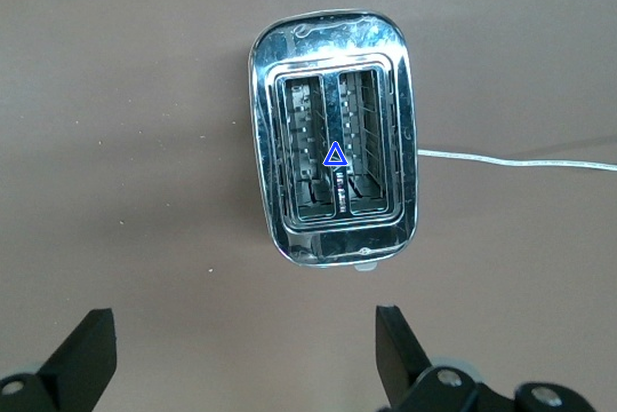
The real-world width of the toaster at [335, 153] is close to 15.3 centimeters.
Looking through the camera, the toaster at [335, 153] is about 42.2 centimeters away.
